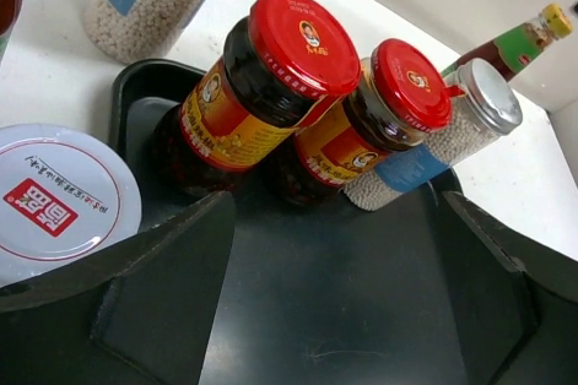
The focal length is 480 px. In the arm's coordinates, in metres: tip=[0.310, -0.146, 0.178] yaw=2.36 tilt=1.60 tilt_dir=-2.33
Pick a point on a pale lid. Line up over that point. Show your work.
Pale lid: at (54, 198)
Where the gripper would land: (128, 344)
Error right in the picture: about -0.067 m
Error up in the picture: about 0.009 m
Picture right, in the arm's axes = (cos(yaw), sin(yaw)) = (cos(2.36), sin(2.36)) = (-0.710, 0.704)
Picture up, in the arm's axes = (-sin(yaw), cos(yaw)) = (-0.704, -0.710)
Move = error right * picture right + error up * picture up = -0.067 * (-0.710, 0.704) + 0.009 * (-0.704, -0.710) = (0.041, -0.054) m
New position = tip + move = (0.310, -0.146) + (0.041, -0.054) = (0.351, -0.200) m
Distance to move = sqrt(0.041^2 + (-0.054)^2) = 0.068 m
Lined up to begin with (within 0.02 m)? 0.068 >= 0.02, so no
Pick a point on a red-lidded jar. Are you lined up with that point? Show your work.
Red-lidded jar: at (289, 64)
Where the gripper would land: (128, 344)
Error right in the picture: about -0.007 m (measured parallel to the ground, though from here the point appears right of the landing spot)
Error up in the picture: about 0.090 m
Picture right, in the arm's axes = (cos(yaw), sin(yaw)) = (cos(2.36), sin(2.36)) = (-0.710, 0.704)
Picture up, in the arm's axes = (-sin(yaw), cos(yaw)) = (-0.704, -0.710)
Move = error right * picture right + error up * picture up = -0.007 * (-0.710, 0.704) + 0.090 * (-0.704, -0.710) = (-0.058, -0.069) m
New position = tip + move = (0.310, -0.146) + (-0.058, -0.069) = (0.252, -0.215) m
Distance to move = sqrt((-0.058)^2 + (-0.069)^2) = 0.090 m
Lined up (within 0.02 m)? 0.090 >= 0.02, so no
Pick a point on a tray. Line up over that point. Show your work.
Tray: at (335, 340)
Where the gripper would land: (128, 344)
Error right in the picture: about 0.134 m
Error up in the picture: about 0.034 m
Picture right, in the arm's axes = (cos(yaw), sin(yaw)) = (cos(2.36), sin(2.36)) = (-0.710, 0.704)
Picture up, in the arm's axes = (-sin(yaw), cos(yaw)) = (-0.704, -0.710)
Move = error right * picture right + error up * picture up = 0.134 * (-0.710, 0.704) + 0.034 * (-0.704, -0.710) = (-0.119, 0.070) m
New position = tip + move = (0.310, -0.146) + (-0.119, 0.070) = (0.191, -0.076) m
Distance to move = sqrt((-0.119)^2 + 0.070^2) = 0.138 m
Lined up to begin with (within 0.02 m)? 0.138 >= 0.02, so no
